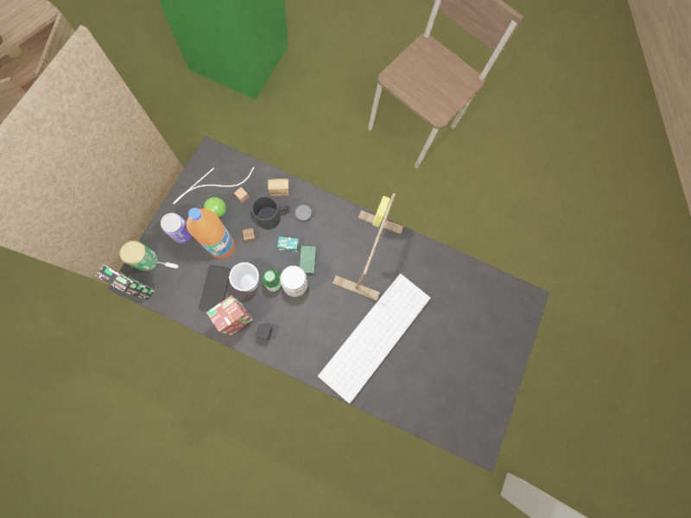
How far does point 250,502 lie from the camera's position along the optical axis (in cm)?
194.5

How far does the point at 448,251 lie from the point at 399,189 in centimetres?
109.1

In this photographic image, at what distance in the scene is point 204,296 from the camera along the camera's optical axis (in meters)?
1.290

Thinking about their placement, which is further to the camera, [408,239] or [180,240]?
[408,239]

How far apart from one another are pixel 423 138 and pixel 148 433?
2.270 metres

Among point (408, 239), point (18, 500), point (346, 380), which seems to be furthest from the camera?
point (18, 500)

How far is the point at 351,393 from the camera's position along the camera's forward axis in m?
1.241

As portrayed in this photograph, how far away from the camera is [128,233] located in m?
1.749

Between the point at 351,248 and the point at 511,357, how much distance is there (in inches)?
25.58

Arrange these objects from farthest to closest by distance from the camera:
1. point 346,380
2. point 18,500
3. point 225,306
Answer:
point 18,500, point 346,380, point 225,306

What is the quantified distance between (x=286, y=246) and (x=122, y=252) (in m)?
0.495

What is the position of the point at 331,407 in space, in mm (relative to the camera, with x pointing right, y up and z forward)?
(-75, -776, 2079)

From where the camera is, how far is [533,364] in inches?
86.99

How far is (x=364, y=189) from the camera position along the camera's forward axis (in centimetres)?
239.5

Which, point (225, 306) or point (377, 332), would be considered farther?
point (377, 332)

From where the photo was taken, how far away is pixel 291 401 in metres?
2.071

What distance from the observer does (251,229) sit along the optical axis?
4.356 ft

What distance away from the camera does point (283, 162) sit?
2.400 meters

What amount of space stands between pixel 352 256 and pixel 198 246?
52.3cm

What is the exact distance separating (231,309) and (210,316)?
0.204 ft

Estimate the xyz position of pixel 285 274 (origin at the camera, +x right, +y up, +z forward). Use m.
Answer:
(-0.182, -0.046, 1.206)

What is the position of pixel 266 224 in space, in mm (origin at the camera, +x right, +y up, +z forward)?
(-261, 116, 1312)
